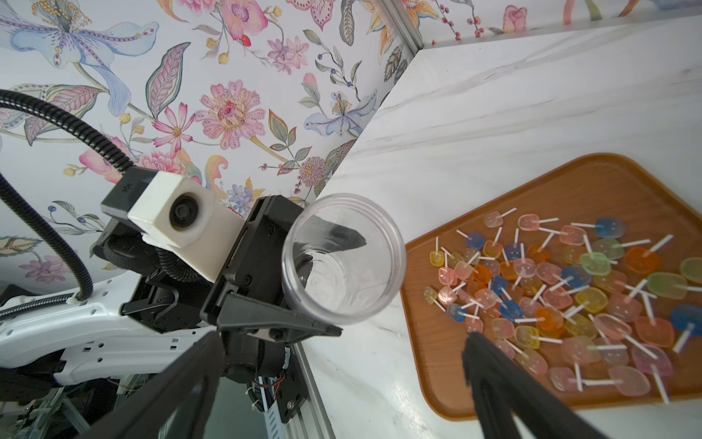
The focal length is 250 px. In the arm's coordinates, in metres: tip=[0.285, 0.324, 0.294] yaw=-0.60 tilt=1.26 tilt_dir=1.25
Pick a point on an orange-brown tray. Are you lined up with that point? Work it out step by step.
Orange-brown tray: at (598, 186)
Going straight down, the gripper lands at: (517, 400)
Error right in the picture ≈ 0.158 m
Error up in the picture ≈ 0.181 m
Picture right, in the arm's axes = (cos(yaw), sin(yaw)) = (cos(-0.60), sin(-0.60)) = (0.825, -0.565)
Picture up, in the arm's axes = (-sin(yaw), cos(yaw)) = (0.565, 0.825)
Move = error right × picture right + error up × picture up = 0.158 × (0.825, -0.565) + 0.181 × (0.565, 0.825) = (0.233, 0.060) m
Target = tip + move = (0.285, 0.324) + (0.233, 0.060) = (0.518, 0.384) m
Distance to move = √(0.233² + 0.060²) = 0.241 m
Lined up (within 0.02 m)? 0.241 ≥ 0.02, so no
